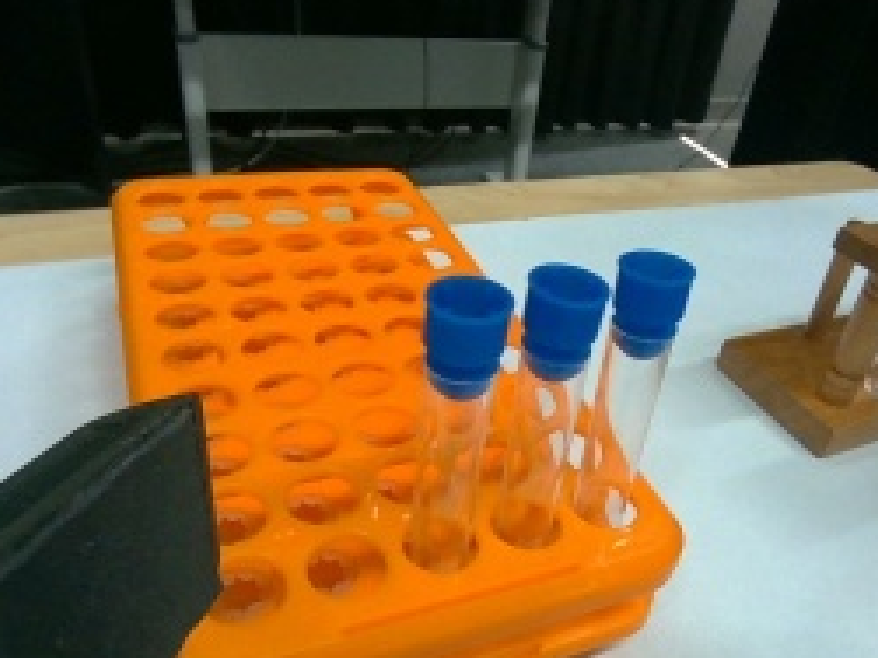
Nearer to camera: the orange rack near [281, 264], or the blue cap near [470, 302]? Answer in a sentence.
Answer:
The blue cap is closer.
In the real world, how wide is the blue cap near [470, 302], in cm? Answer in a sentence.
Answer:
That'd be about 1.4 cm.
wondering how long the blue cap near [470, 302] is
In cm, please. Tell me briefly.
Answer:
About 2.2 cm.
